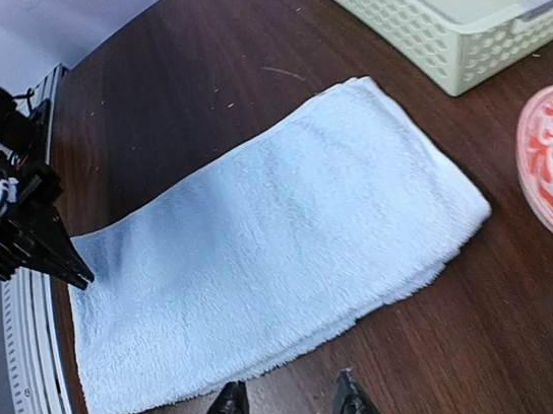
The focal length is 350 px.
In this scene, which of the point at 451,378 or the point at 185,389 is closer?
the point at 451,378

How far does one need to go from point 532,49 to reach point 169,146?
36.9 centimetres

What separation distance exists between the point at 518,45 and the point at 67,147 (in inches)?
21.72

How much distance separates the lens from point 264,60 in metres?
0.343

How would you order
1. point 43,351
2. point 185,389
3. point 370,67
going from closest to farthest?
point 185,389, point 370,67, point 43,351

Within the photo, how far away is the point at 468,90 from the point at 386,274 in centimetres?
17.2

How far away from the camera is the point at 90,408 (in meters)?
0.234

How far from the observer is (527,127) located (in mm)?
169

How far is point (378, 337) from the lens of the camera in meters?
0.207

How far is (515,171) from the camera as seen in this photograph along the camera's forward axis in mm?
210

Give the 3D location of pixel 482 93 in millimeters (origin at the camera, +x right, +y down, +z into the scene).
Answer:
(170, -95, 240)

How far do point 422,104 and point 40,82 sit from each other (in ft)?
2.455

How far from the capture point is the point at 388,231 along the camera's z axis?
0.215m

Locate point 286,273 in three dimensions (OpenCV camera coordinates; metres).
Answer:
(0.007, 0.045, 0.232)

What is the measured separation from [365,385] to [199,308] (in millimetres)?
129

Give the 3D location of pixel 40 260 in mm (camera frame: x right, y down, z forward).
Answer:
(-190, 42, 231)

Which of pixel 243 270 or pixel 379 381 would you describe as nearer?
pixel 379 381

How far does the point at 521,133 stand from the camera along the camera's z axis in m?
0.166

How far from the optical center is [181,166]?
32.5cm

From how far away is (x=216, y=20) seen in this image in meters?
0.411

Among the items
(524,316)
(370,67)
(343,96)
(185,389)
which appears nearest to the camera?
(524,316)

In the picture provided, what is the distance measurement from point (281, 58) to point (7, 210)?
28.5 centimetres

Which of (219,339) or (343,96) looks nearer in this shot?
(219,339)
